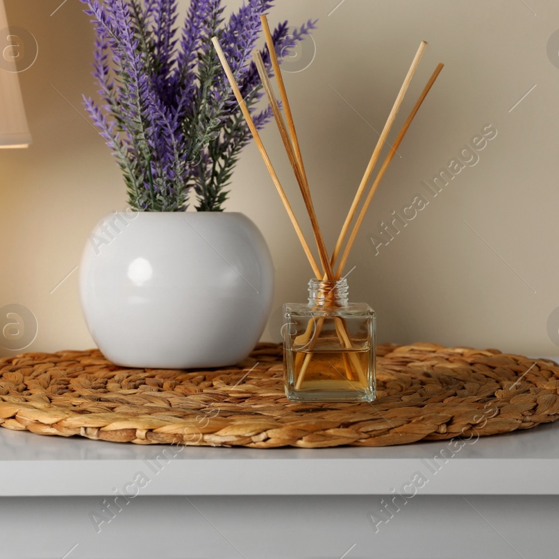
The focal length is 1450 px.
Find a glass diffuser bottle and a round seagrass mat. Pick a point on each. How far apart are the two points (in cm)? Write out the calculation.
Glass diffuser bottle: pixel (329, 347), depth ≈ 81.3 cm
Round seagrass mat: pixel (262, 401), depth ≈ 81.1 cm
Difference across the image ≈ 4.8 cm
Depth difference = 81.3 − 81.1 = 0.2 cm
Total distance = √(difference across the image² + depth difference²) = √(4.8² + 0.2²) = 4.8 cm
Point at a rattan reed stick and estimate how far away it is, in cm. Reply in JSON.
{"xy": [358, 225], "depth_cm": 87.1}
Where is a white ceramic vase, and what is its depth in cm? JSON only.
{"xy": [176, 287], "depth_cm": 86.5}
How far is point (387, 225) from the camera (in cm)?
104.8
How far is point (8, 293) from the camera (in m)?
1.048
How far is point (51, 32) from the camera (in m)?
1.039
